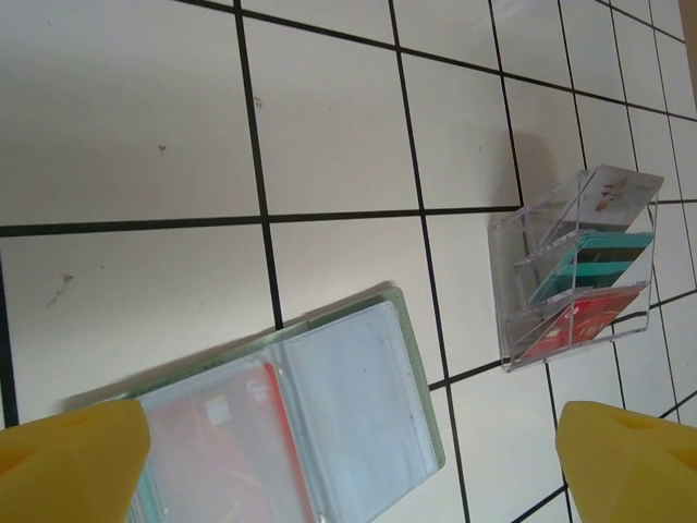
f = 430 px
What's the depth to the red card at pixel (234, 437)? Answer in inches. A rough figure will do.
about 7 in
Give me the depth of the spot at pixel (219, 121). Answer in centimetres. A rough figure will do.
about 19 cm
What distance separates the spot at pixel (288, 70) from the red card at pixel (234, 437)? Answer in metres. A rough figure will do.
about 0.17 m
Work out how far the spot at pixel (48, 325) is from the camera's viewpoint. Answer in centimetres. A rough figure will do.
about 15 cm
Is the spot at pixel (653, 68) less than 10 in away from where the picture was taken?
no
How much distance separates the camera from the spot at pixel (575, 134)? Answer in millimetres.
about 361 mm
